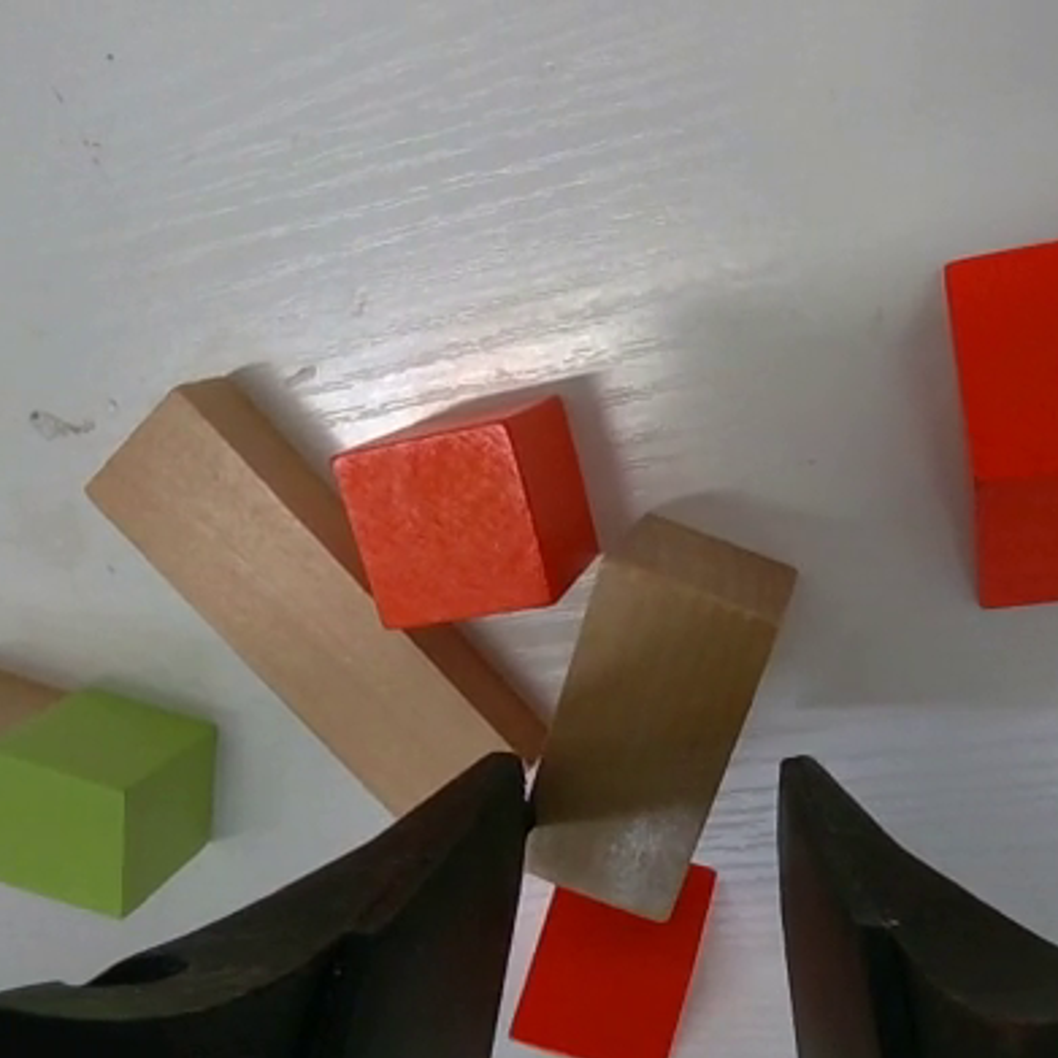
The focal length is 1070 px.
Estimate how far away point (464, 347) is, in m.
0.152
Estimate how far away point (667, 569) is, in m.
0.139
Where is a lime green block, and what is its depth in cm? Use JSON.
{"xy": [98, 791], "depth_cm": 16.0}
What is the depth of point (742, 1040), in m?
0.188
